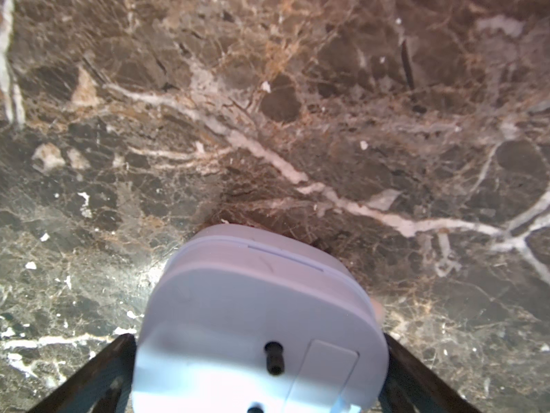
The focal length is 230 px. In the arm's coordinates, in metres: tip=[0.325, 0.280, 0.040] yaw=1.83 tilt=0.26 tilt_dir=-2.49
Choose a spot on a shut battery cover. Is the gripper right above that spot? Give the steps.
Shut battery cover: pixel (328, 372)
Where the gripper would land: (253, 344)
Error right in the image ≈ 0.028 m
Error up in the image ≈ 0.003 m
Image right, in the arm's axes = (cos(yaw), sin(yaw)) = (cos(1.83), sin(1.83)) = (-0.256, 0.967)
Image up, in the arm's axes = (-sin(yaw), cos(yaw)) = (-0.967, -0.256)
Move = error right · image right + error up · image up = 0.028 · (-0.256, 0.967) + 0.003 · (-0.967, -0.256) = (-0.010, 0.026) m
Goal = tip + move = (0.325, 0.280) + (-0.010, 0.026) = (0.315, 0.306) m
Distance to move = √((-0.010)² + 0.026²) = 0.028 m
Lined up (within 0.02 m)? 0.028 ≥ 0.02, so no
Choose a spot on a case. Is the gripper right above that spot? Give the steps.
Case: pixel (256, 304)
Where the gripper would land: (253, 344)
Error right in the image ≈ 0.003 m
Error up in the image ≈ 0.026 m
Image right, in the arm's axes = (cos(yaw), sin(yaw)) = (cos(1.83), sin(1.83)) = (-0.256, 0.967)
Image up, in the arm's axes = (-sin(yaw), cos(yaw)) = (-0.967, -0.256)
Move = error right · image right + error up · image up = 0.003 · (-0.256, 0.967) + 0.026 · (-0.967, -0.256) = (-0.026, -0.004) m
Goal = tip + move = (0.325, 0.280) + (-0.026, -0.004) = (0.299, 0.276) m
Distance to move = √((-0.026)² + (-0.004)²) = 0.026 m
Lined up (within 0.02 m)? 0.026 ≥ 0.02, so no
